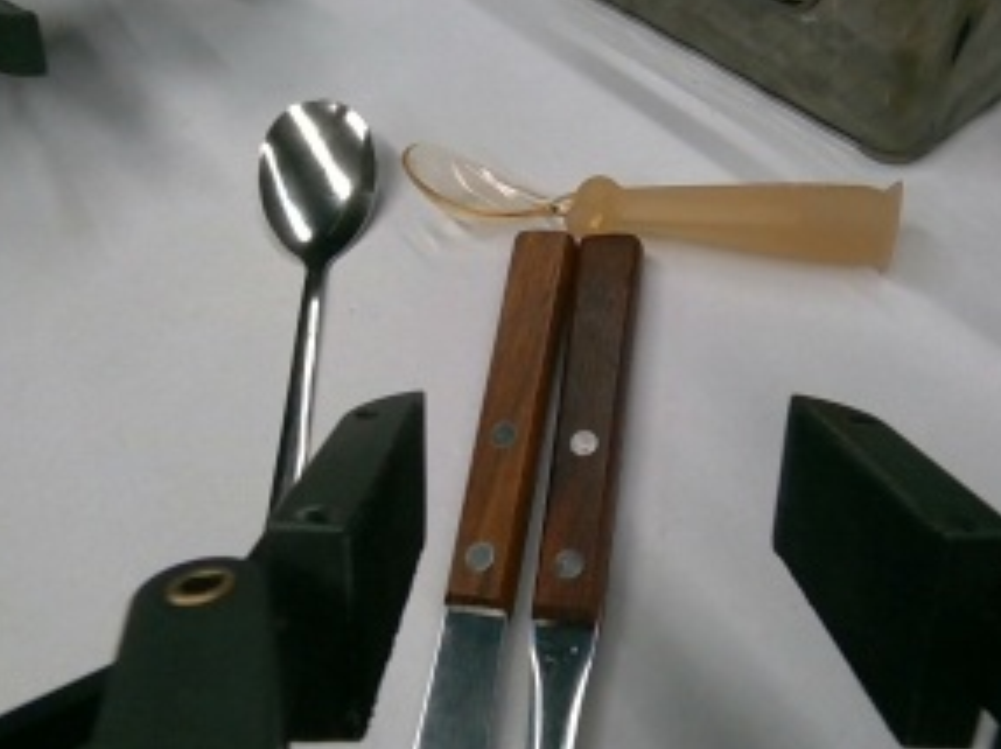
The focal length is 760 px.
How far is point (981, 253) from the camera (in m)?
0.18
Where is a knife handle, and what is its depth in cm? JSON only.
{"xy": [540, 271], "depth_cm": 18.7}
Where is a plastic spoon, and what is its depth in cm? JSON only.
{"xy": [831, 225], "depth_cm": 17.7}
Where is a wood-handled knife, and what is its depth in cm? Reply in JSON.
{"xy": [453, 736], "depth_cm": 13.7}
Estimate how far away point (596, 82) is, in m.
0.24
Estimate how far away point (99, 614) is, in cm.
16.9
